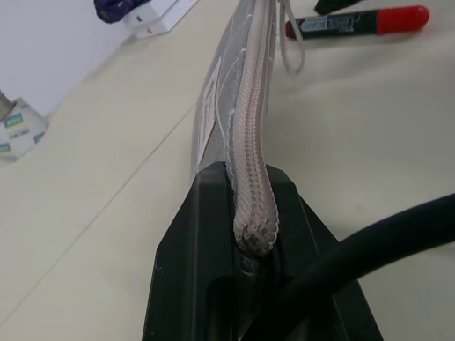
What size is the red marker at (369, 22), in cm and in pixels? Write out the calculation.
True size ~ 10.1 cm
Opposite edges: (299, 29), (429, 17)
Size in the image = sqrt((429 - 299)**2 + (29 - 17)**2) = 131 px
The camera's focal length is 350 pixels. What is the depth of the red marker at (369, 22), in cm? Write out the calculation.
Distance from the camera = focal length * true size / size in the image = 350 * 10.1 / 131 = 27.0 cm
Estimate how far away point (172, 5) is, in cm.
55.4
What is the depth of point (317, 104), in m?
0.235
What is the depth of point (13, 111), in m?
0.513
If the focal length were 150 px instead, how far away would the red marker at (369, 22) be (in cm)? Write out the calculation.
Distance from the camera = focal length * true size / size in the image = 150 * 10.1 / 131 = 11.6 cm
